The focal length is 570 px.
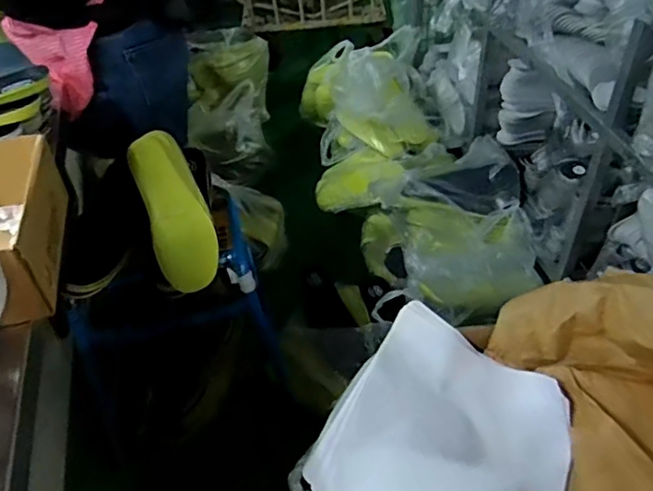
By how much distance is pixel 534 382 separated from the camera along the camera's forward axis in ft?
2.697

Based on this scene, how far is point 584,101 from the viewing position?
1.061 meters

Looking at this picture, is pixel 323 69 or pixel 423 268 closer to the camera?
pixel 423 268

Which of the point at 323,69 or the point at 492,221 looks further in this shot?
the point at 323,69

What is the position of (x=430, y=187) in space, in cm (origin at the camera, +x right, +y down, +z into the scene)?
(24.5, -13.6, 135.7)

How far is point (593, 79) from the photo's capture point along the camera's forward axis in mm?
1066

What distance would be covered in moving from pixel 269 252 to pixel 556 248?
74.9cm

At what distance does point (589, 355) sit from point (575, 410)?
10.3 centimetres

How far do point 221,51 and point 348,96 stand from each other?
0.569m

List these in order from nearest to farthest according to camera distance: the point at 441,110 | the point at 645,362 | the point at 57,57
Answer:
1. the point at 645,362
2. the point at 57,57
3. the point at 441,110

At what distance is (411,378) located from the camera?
2.772ft

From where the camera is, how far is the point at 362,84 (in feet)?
5.249

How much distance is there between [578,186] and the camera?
46.06 inches

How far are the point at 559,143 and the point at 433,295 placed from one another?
0.457 m

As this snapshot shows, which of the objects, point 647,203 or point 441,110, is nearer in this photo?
point 647,203

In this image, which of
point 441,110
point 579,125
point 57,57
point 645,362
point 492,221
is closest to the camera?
point 645,362

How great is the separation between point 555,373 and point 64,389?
0.886 metres

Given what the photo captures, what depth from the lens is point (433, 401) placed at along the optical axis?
0.839 m

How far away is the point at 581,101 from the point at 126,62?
82.4 centimetres

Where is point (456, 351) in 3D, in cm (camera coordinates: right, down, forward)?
(20.2, 16.5, 89.5)

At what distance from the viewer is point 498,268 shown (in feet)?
3.902

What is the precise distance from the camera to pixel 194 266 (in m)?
0.925

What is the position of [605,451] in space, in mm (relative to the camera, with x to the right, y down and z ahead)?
(349, 258, 718)
